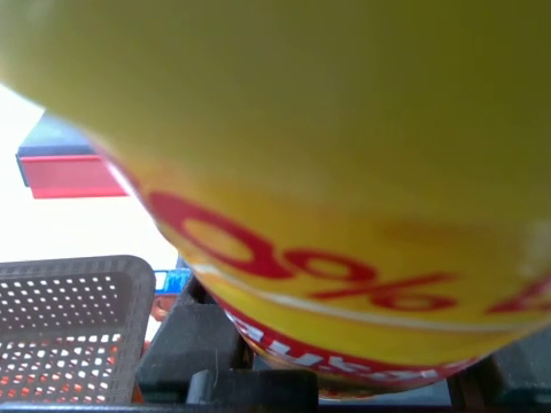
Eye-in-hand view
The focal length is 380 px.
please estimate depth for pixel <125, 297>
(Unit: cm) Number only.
32.3
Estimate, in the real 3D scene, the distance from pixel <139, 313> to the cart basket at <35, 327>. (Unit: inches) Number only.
5.3
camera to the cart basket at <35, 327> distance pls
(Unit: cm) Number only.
34.9
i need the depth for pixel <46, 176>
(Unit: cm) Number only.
34.8
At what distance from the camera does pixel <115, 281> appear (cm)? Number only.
31.5
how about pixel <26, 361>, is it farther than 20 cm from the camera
yes
